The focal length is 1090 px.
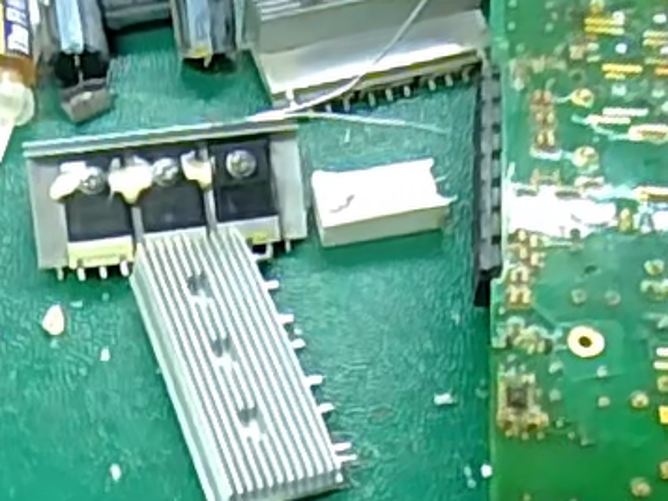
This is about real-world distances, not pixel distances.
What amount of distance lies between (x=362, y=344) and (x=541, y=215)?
0.055 meters

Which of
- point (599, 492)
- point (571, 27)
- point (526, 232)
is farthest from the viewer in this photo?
point (571, 27)

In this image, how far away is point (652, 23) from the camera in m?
0.301

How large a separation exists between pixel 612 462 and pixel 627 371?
2.2 centimetres

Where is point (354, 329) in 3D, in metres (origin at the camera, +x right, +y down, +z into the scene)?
(0.005, 0.020, 0.278)

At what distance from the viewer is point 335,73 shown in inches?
12.50

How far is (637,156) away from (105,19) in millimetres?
155

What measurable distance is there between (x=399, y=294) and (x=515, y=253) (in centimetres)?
4.4

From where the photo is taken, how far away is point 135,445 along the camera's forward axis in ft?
0.832

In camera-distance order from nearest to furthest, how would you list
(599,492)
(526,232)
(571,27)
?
(599,492), (526,232), (571,27)

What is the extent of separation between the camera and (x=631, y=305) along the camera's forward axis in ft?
0.798

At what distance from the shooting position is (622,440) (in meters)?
0.223

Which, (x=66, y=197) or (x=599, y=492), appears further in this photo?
(x=66, y=197)

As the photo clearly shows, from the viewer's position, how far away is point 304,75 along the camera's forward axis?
12.41 inches

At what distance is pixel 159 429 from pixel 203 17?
0.122 meters

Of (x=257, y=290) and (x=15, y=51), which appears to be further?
(x=15, y=51)

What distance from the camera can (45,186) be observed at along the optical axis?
274 mm

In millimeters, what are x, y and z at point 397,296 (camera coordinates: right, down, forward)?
(16, 12, 286)

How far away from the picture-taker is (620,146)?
273 mm

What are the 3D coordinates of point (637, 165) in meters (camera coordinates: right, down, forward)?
(0.073, -0.020, 0.269)

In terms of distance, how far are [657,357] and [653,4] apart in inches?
4.54

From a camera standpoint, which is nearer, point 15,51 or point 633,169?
point 633,169

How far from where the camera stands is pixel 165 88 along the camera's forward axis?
32.2cm
